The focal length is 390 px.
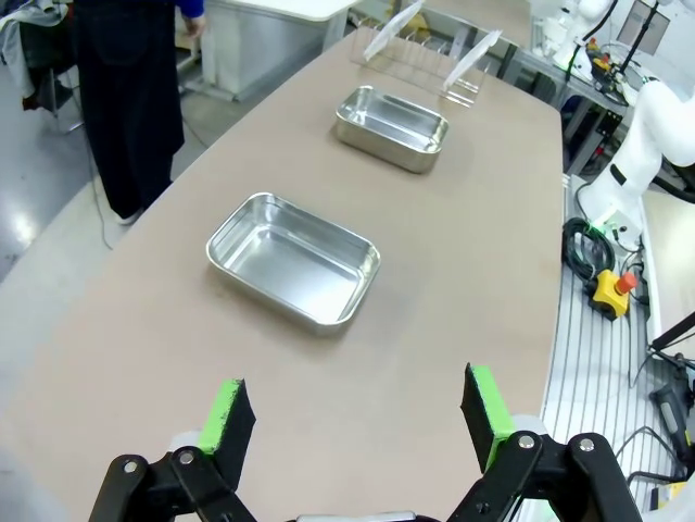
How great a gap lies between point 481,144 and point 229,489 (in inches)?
30.31

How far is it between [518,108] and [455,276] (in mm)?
584

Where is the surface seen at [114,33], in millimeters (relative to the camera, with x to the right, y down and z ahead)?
(-581, -580, 732)

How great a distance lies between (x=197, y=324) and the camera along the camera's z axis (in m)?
0.432

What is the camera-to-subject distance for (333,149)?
0.637 meters

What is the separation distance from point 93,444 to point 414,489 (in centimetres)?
34.8

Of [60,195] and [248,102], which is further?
[248,102]

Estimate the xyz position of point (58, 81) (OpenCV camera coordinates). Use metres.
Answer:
(-1.612, -1.030, 1.583)

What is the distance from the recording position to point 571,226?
0.806m

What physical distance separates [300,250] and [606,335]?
2.147 feet

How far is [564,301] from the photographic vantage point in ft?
2.395

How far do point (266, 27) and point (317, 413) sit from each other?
2223 mm

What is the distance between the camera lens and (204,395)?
0.390m

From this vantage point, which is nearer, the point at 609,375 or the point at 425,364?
the point at 425,364

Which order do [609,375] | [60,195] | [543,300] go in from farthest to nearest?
[60,195] > [609,375] > [543,300]

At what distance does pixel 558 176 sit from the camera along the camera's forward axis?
73.0cm

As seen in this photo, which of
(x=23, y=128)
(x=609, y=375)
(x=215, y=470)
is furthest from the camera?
(x=23, y=128)

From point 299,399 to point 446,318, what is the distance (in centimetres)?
21.5

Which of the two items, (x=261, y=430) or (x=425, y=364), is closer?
(x=261, y=430)

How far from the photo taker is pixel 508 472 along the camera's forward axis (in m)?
0.086

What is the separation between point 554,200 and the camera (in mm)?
680

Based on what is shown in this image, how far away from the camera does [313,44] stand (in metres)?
2.485

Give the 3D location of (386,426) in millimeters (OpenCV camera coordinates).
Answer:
(41, 175, 407)
